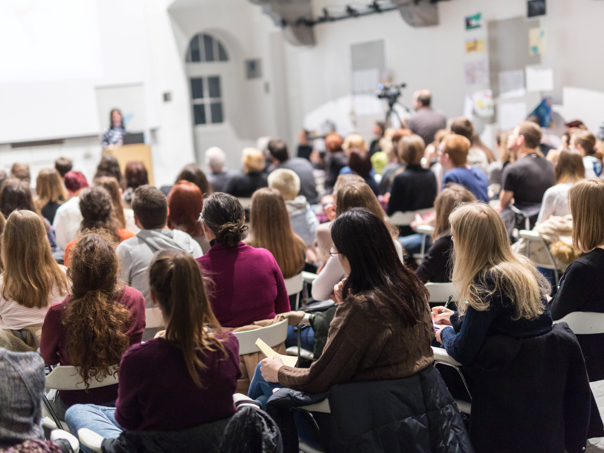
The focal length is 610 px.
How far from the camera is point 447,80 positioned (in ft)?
29.9

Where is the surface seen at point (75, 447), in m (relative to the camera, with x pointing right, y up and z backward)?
(-0.71, -0.69, -1.91)

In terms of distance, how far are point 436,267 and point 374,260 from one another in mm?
1283

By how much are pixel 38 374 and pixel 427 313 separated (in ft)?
4.09

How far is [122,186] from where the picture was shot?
554 cm

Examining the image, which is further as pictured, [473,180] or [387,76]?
[387,76]

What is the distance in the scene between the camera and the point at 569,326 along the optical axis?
7.99 feet

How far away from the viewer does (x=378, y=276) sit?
2004 millimetres

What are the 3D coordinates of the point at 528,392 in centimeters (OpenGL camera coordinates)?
(80, -59, -215)

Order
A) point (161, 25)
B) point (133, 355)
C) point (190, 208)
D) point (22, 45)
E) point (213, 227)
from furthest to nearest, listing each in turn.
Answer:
point (161, 25) → point (22, 45) → point (190, 208) → point (213, 227) → point (133, 355)

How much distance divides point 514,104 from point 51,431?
295 inches

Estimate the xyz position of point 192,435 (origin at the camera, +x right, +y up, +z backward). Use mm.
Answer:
(-324, -618, -1809)

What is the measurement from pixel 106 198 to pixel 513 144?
10.7 feet

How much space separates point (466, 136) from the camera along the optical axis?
19.4 ft

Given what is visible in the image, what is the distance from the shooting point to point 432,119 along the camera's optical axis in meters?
7.84

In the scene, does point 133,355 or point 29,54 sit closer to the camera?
point 133,355

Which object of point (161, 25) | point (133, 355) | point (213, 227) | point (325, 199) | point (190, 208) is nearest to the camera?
point (133, 355)

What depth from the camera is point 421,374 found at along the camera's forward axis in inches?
79.7

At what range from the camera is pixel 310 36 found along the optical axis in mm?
11335

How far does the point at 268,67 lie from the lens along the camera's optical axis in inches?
476

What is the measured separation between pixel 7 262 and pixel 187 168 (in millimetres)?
2410

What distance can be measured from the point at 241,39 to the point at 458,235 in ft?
35.4

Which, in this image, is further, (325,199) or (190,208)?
(325,199)
